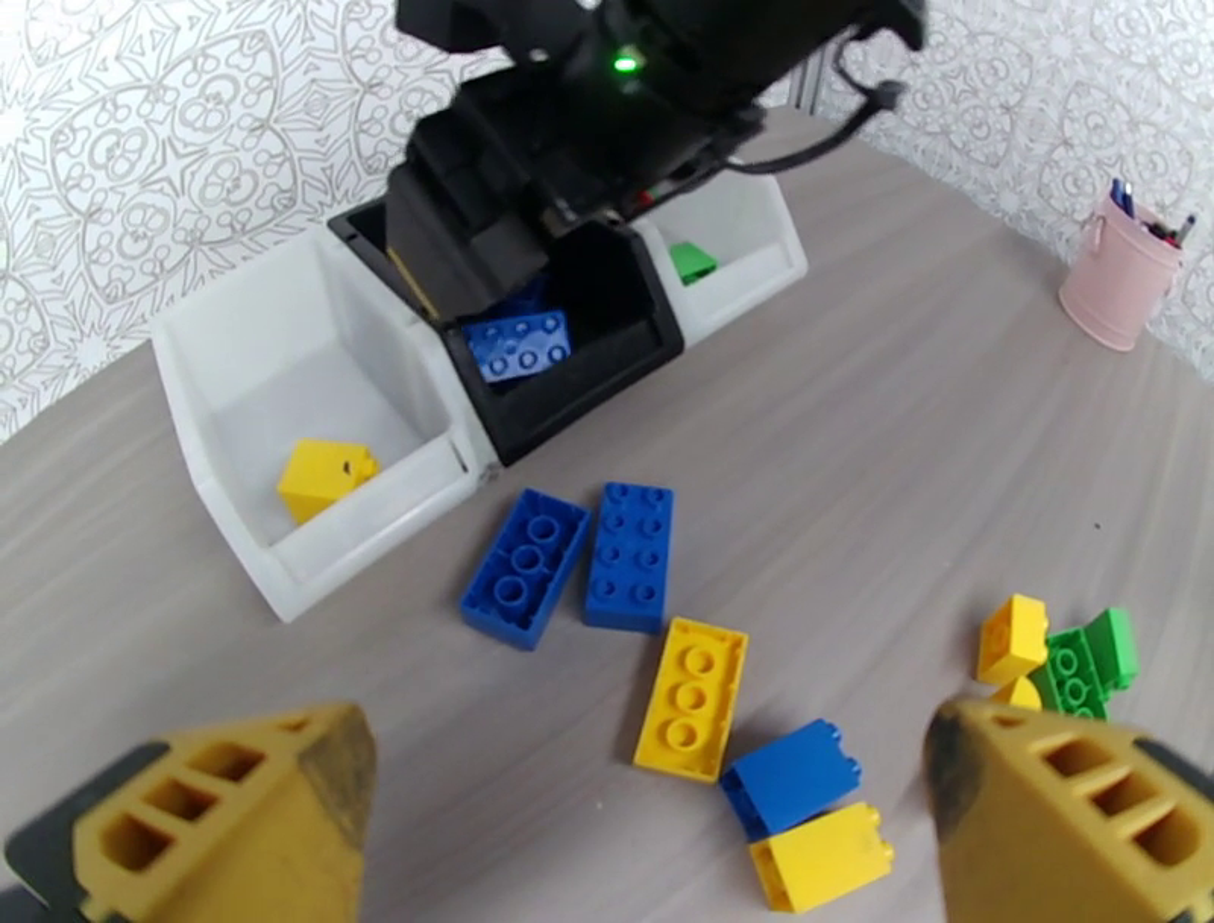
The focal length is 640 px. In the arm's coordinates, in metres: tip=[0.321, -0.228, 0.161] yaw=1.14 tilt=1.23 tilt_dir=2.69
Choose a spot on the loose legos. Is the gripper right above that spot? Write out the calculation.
Loose legos: at (629, 554)
Where the gripper would land: (609, 849)
Gap right in the picture ≈ 0.006 m
Gap up in the picture ≈ 0.121 m
Picture right, in the arm's axes = (cos(yaw), sin(yaw)) = (cos(1.14), sin(1.14)) = (0.418, 0.909)
Picture up, in the arm's axes = (-sin(yaw), cos(yaw)) = (-0.909, 0.418)
Move = gap right * picture right + gap up * picture up = 0.006 * (0.418, 0.909) + 0.121 * (-0.909, 0.418) = (-0.107, 0.056) m
Target = tip + move = (0.321, -0.228) + (-0.107, 0.056) = (0.214, -0.172) m
Length of the move = sqrt((-0.107)^2 + 0.056^2) = 0.121 m
Lined up (within 0.02 m)? 0.121 >= 0.02, so no
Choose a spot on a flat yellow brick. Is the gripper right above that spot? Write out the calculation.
Flat yellow brick: at (691, 697)
Where the gripper would land: (609, 849)
Gap right in the picture ≈ 0.032 m
Gap up in the picture ≈ 0.062 m
Picture right, in the arm's axes = (cos(yaw), sin(yaw)) = (cos(1.14), sin(1.14)) = (0.418, 0.909)
Picture up, in the arm's axes = (-sin(yaw), cos(yaw)) = (-0.909, 0.418)
Move = gap right * picture right + gap up * picture up = 0.032 * (0.418, 0.909) + 0.062 * (-0.909, 0.418) = (-0.043, 0.055) m
Target = tip + move = (0.321, -0.228) + (-0.043, 0.055) = (0.278, -0.173) m
Length of the move = sqrt((-0.043)^2 + 0.055^2) = 0.070 m
Lined up (within 0.02 m)? 0.070 >= 0.02, so no
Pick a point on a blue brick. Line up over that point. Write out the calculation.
Blue brick: at (789, 773)
Where the gripper would land: (609, 849)
Gap right in the picture ≈ 0.062 m
Gap up in the picture ≈ 0.022 m
Picture right, in the arm's axes = (cos(yaw), sin(yaw)) = (cos(1.14), sin(1.14)) = (0.418, 0.909)
Picture up, in the arm's axes = (-sin(yaw), cos(yaw)) = (-0.909, 0.418)
Move = gap right * picture right + gap up * picture up = 0.062 * (0.418, 0.909) + 0.022 * (-0.909, 0.418) = (0.006, 0.066) m
Target = tip + move = (0.321, -0.228) + (0.006, 0.066) = (0.327, -0.162) m
Length of the move = sqrt(0.006^2 + 0.066^2) = 0.066 m
Lined up before the move (within 0.02 m)? 0.066 >= 0.02, so no
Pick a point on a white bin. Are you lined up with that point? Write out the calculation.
White bin: at (229, 380)
Where the gripper would land: (609, 849)
Gap right in the picture ≈ -0.231 m
Gap up in the picture ≈ 0.217 m
Picture right, in the arm's axes = (cos(yaw), sin(yaw)) = (cos(1.14), sin(1.14)) = (0.418, 0.909)
Picture up, in the arm's axes = (-sin(yaw), cos(yaw)) = (-0.909, 0.418)
Move = gap right * picture right + gap up * picture up = -0.231 * (0.418, 0.909) + 0.217 * (-0.909, 0.418) = (-0.294, -0.119) m
Target = tip + move = (0.321, -0.228) + (-0.294, -0.119) = (0.027, -0.347) m
Length of the move = sqrt((-0.294)^2 + (-0.119)^2) = 0.317 m
Lined up (within 0.02 m)? 0.317 >= 0.02, so no
